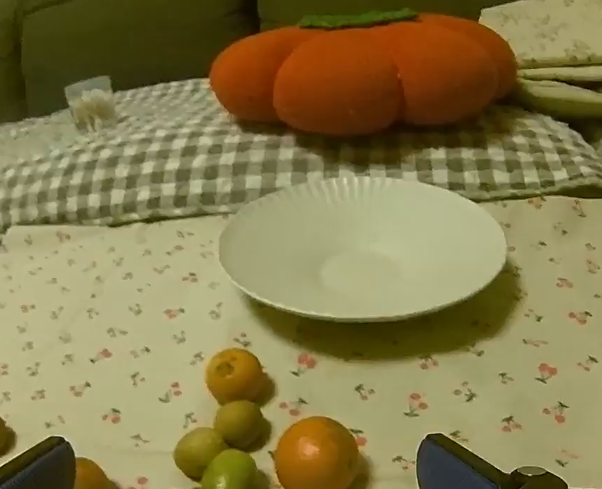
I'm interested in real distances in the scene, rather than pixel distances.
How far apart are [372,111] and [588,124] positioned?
1.168 feet

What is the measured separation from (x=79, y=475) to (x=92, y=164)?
43.2 centimetres

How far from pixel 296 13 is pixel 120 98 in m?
0.381

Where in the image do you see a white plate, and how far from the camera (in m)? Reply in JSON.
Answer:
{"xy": [363, 250], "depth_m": 0.432}

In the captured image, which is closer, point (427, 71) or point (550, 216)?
point (550, 216)

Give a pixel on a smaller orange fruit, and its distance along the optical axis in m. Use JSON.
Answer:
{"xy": [234, 375], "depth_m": 0.290}

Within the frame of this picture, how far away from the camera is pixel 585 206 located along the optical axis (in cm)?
44.3

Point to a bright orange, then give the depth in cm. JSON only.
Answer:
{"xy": [315, 459], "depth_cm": 22.2}

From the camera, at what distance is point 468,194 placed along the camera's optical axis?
1.580 feet

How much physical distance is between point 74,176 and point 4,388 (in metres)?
0.309

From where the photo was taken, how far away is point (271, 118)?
1.849 ft

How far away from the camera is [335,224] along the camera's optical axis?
44.9cm

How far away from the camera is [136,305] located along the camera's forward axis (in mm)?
416

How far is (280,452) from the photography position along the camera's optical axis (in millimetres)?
233

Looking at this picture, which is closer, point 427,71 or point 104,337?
point 104,337

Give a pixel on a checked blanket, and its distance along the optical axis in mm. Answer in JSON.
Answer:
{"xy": [177, 159], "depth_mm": 559}

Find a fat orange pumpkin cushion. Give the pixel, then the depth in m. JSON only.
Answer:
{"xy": [360, 71], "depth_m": 0.491}

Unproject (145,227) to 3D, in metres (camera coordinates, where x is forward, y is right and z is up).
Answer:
(0.542, -0.164, 0.020)

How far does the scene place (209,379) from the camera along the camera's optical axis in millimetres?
295

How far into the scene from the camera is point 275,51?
0.544 m

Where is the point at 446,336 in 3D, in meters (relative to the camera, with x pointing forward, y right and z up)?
(0.332, 0.096, -0.058)

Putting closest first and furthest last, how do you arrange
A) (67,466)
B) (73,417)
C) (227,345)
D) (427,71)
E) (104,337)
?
(67,466) < (73,417) < (227,345) < (104,337) < (427,71)
